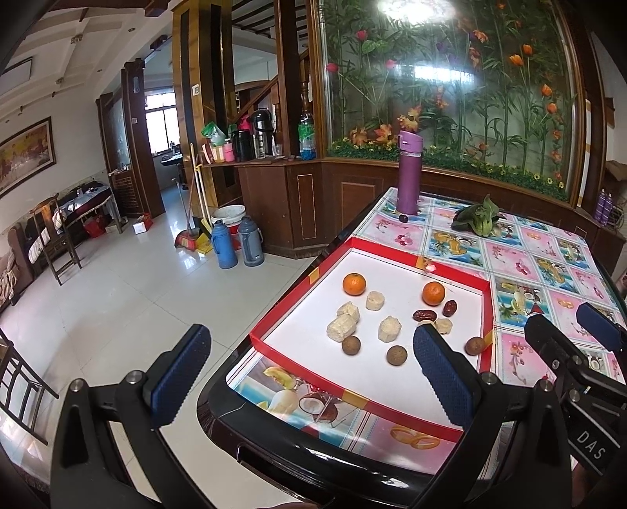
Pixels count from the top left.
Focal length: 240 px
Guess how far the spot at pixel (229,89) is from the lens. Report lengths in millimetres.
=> roughly 1676 millimetres
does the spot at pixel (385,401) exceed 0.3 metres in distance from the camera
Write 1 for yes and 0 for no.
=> 0
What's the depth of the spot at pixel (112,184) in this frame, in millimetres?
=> roughly 3050 millimetres
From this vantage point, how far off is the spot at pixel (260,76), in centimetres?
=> roughly 399.0 centimetres
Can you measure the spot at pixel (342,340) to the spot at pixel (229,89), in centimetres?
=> roughly 227.4 centimetres
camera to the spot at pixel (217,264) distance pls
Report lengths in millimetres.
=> roughly 1818 millimetres
